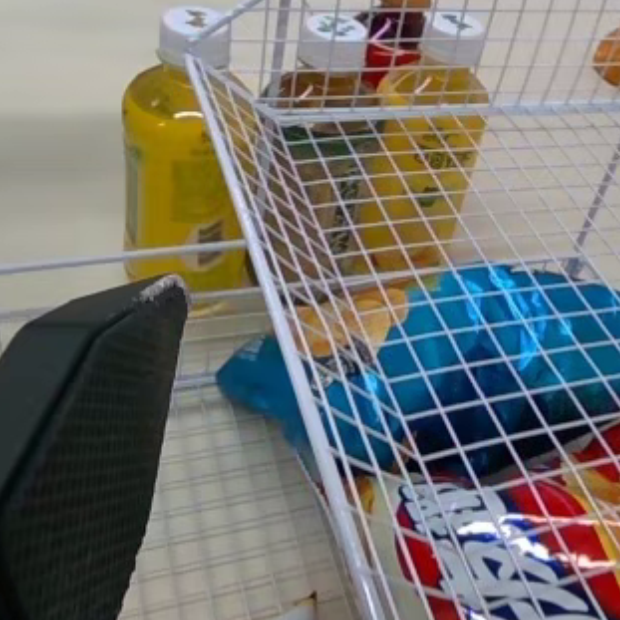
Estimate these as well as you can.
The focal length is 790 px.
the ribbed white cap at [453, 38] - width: 0.03 m.
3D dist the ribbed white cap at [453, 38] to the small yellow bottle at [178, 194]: 0.14 m.
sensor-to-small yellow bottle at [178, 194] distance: 0.35 m.
